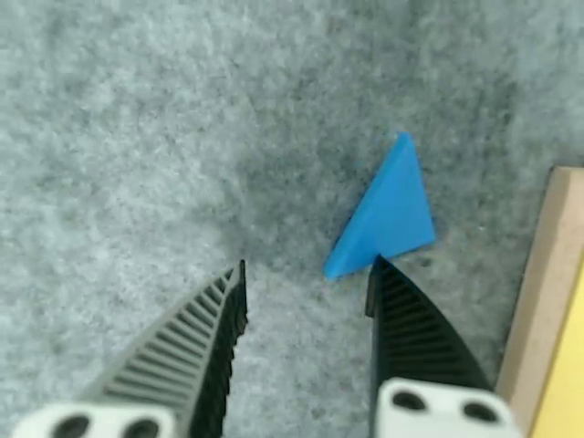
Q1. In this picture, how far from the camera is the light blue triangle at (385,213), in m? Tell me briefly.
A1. About 0.119 m from the camera.

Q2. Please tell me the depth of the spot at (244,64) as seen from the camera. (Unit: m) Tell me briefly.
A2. It's about 0.113 m away.

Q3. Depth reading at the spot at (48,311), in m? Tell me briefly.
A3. 0.130 m, roughly.

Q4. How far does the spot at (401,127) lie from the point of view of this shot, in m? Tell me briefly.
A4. Approximately 0.119 m.

